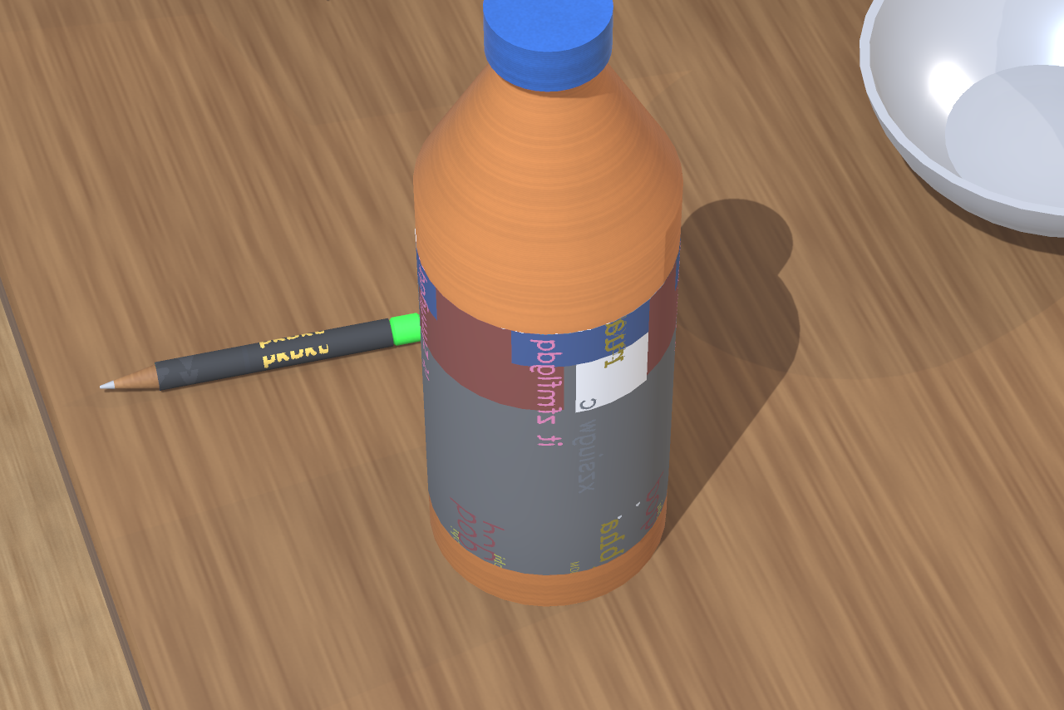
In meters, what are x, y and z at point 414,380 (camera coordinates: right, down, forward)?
(-0.034, 0.007, 0.891)

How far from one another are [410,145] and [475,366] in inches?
7.65

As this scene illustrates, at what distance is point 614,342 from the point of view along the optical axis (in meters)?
0.759

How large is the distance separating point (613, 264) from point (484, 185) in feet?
0.120

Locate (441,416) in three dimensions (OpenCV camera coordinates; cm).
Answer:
(-2.3, 1.6, 80.0)

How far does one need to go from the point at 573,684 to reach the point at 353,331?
132 millimetres

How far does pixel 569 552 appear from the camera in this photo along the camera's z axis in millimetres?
822

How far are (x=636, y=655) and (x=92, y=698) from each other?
83.6 centimetres

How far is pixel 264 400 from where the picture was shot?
0.887m

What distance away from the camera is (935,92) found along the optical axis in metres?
0.951

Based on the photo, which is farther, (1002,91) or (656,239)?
(1002,91)

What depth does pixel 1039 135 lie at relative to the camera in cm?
94.5

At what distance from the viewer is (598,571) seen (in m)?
0.834

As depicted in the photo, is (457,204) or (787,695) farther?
(787,695)

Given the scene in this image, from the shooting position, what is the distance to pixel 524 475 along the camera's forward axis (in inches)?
31.33

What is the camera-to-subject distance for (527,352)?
2.481 feet

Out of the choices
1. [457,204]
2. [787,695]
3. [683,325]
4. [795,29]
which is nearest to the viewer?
[457,204]

